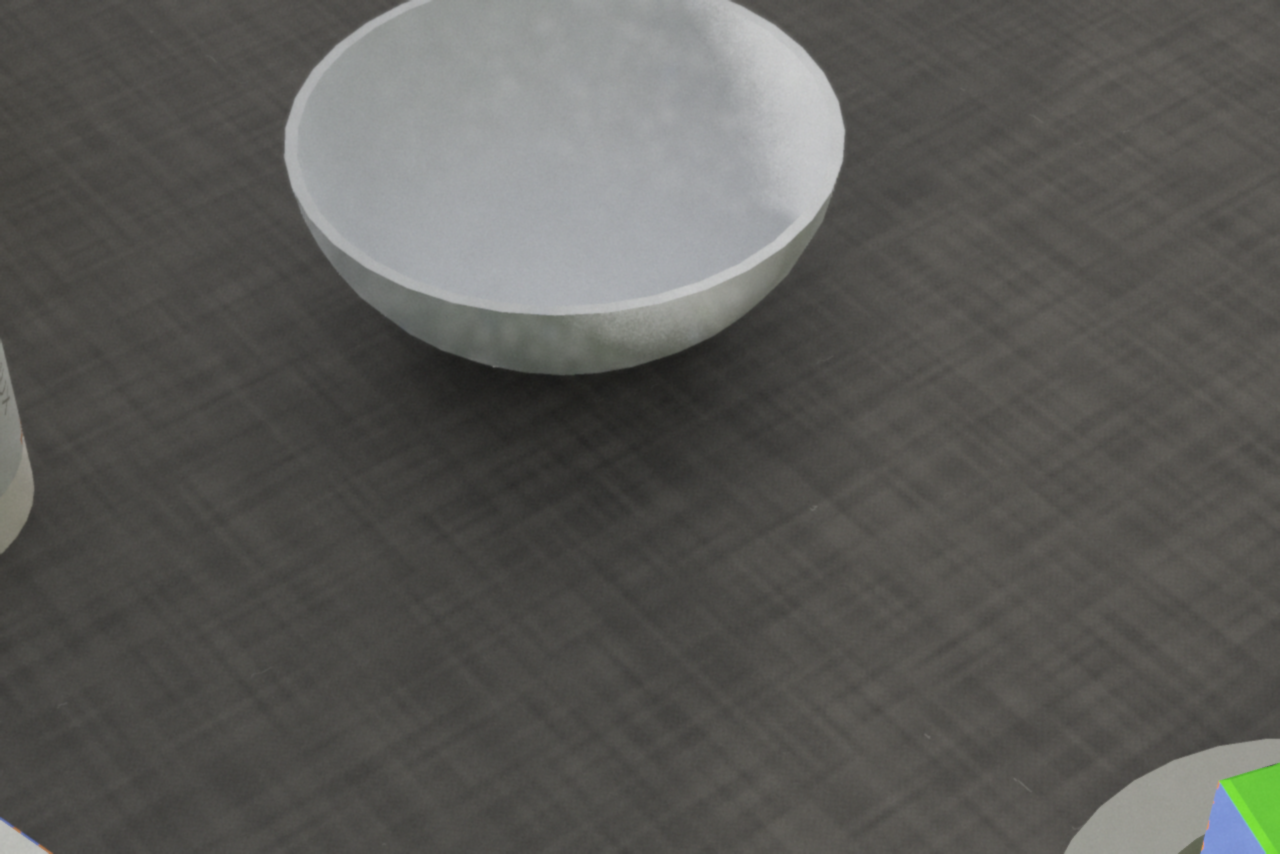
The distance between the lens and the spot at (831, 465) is 609 millimetres.
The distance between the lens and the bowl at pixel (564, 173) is 680 millimetres.
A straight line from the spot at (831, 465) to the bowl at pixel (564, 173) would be 123 millimetres long.
